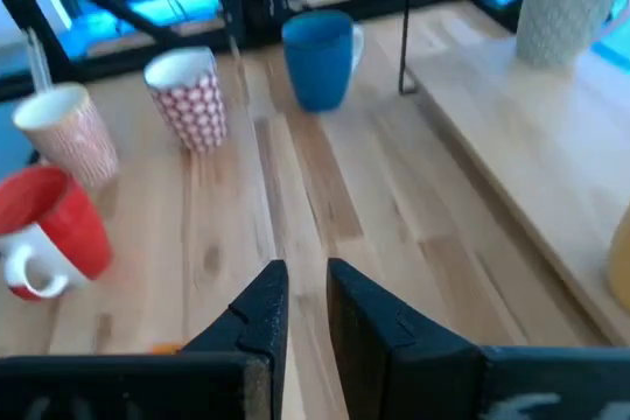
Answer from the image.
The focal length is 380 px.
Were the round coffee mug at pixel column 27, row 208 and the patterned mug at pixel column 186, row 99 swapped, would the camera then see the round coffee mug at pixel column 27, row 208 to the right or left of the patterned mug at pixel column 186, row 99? Right.
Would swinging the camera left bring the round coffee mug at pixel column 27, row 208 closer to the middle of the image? Yes.
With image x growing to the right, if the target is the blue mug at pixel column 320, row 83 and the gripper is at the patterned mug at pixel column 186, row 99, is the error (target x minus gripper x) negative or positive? Positive.
